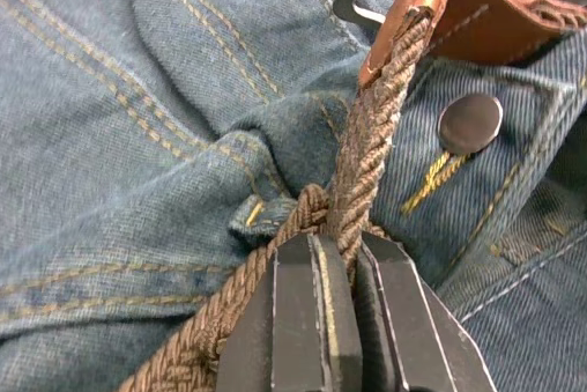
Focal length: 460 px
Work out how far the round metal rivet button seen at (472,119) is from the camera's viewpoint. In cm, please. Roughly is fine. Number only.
10
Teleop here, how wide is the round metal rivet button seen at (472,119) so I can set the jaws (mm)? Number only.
14
